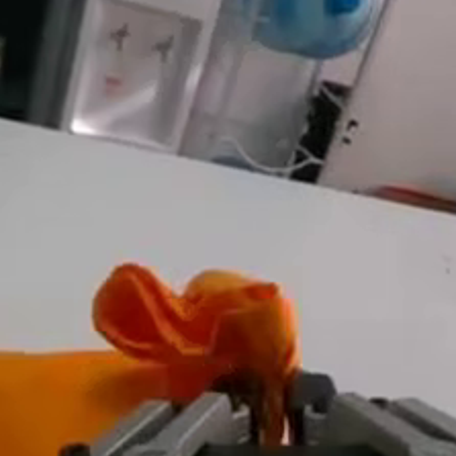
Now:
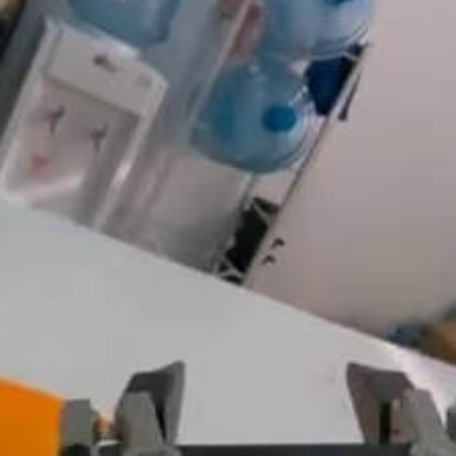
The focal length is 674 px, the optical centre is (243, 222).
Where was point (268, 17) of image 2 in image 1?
out of view
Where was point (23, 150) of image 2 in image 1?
[95, 73]
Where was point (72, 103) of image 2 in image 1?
[134, 19]
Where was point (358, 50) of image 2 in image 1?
out of view
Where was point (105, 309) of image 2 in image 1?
[237, 240]
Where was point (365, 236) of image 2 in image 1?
[438, 103]
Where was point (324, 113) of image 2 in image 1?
out of view
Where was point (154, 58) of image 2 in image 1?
out of view
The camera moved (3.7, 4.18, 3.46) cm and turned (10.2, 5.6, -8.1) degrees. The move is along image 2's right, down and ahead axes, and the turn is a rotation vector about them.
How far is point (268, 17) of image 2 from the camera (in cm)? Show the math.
In image 1: out of view, so can't triangulate
Depth by eye ~ 162.7 cm
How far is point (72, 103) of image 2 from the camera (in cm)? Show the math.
In image 1: (134, 19)
Lens distortion: small
Corrected for the turn = (134, 19) rotated by (-10.2, -5.6, 8.1) degrees = (92, 124)
Parallax in y = 124 - 103 = 21 px
Pixels from centre = 124 - 222 = -98 px
Depth = (focal length * move down - pixels from centre * move ahead) / parallax = (674 * 4.18 - (-98) * 3.46) / 21 = (2817.32 - (-339.08)) / 21 = 3156.4 / 21 = 150.3 cm
